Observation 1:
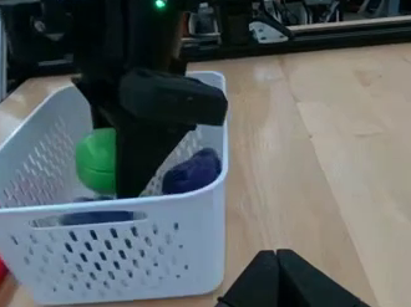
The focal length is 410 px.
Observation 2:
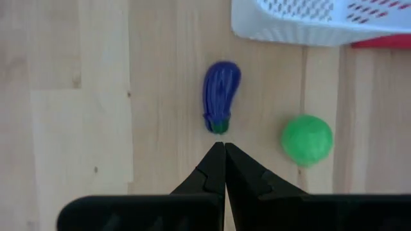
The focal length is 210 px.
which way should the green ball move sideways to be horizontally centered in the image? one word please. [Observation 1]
right
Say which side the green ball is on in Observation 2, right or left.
right
